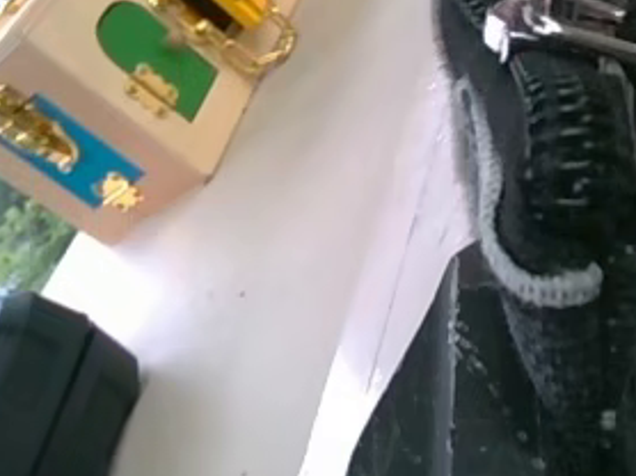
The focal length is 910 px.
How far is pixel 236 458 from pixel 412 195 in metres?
0.100

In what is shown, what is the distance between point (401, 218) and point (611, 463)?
0.242 meters

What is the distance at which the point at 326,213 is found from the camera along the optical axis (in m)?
0.352

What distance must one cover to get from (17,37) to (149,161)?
0.083 m

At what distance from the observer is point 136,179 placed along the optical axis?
495 millimetres

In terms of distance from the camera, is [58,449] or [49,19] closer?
[58,449]

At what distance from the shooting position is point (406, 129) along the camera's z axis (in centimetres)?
34.4

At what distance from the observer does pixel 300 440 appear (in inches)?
10.63

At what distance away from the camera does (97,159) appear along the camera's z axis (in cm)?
48.8

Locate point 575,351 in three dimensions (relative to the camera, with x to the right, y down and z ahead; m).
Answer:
(0.018, 0.008, 0.062)

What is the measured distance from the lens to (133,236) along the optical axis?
1.698 feet

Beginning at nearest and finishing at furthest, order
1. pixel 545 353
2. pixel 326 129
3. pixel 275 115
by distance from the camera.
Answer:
pixel 545 353, pixel 326 129, pixel 275 115

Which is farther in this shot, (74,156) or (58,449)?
(74,156)

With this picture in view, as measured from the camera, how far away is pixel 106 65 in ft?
1.521

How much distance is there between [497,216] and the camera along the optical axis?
0.066 metres

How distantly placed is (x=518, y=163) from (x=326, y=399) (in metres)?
0.211

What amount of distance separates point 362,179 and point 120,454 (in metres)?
0.137

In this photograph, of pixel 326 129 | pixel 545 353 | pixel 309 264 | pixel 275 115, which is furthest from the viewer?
pixel 275 115

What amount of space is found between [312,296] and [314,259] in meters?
0.019

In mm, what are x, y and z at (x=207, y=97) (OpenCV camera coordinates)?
(-56, -74, 496)

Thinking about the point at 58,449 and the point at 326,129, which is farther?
the point at 326,129

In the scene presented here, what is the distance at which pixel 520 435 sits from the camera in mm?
63

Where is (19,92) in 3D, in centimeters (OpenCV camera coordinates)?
(-14.1, -7.1, 46.7)
